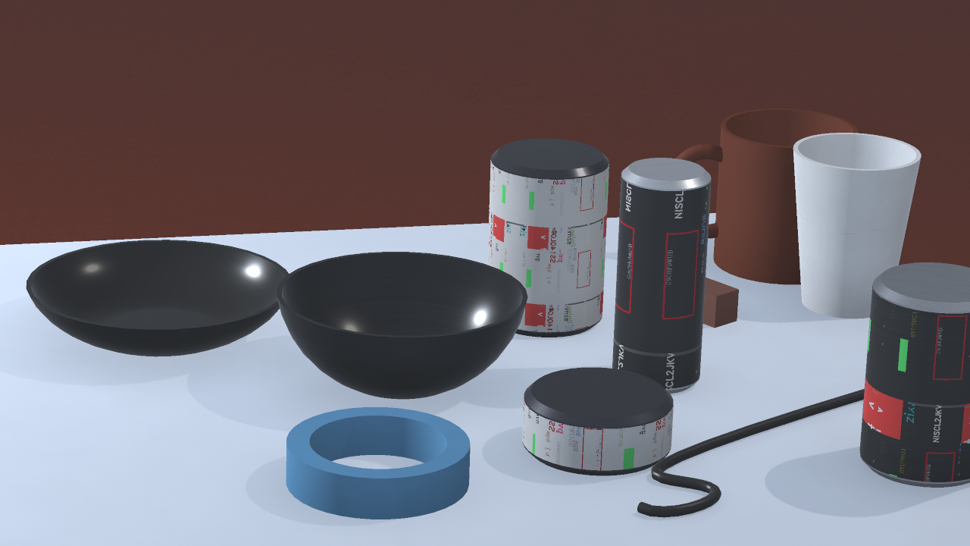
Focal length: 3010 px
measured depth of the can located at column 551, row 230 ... 1.86 m.
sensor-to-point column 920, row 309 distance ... 1.65 m.
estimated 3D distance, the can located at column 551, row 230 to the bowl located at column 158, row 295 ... 0.26 m.
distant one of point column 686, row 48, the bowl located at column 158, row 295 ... Point column 686, row 48.
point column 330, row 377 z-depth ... 1.78 m.
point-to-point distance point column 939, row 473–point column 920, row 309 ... 0.10 m.
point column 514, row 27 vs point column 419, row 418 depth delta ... 3.96 m.
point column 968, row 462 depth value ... 1.68 m.
